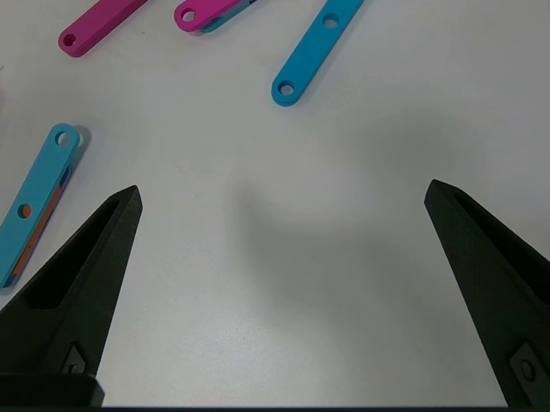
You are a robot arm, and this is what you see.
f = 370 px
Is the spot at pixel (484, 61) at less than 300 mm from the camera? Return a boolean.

True

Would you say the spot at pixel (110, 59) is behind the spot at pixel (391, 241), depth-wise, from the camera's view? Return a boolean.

True

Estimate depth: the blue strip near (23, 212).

Around 222 mm.

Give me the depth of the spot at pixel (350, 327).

Around 203 mm.

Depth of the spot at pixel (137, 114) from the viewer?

Around 235 mm.

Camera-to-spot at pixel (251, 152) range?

Around 225 mm.

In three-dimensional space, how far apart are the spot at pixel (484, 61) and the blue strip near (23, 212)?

Around 292 mm.

